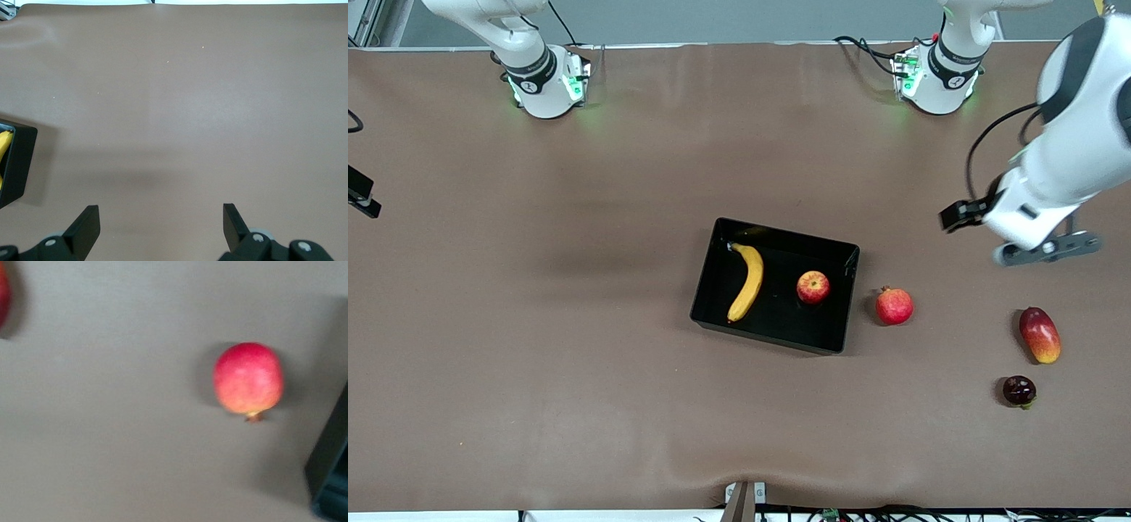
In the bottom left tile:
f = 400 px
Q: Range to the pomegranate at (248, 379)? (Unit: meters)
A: 0.406m
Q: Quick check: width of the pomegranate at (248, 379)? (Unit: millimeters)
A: 74mm
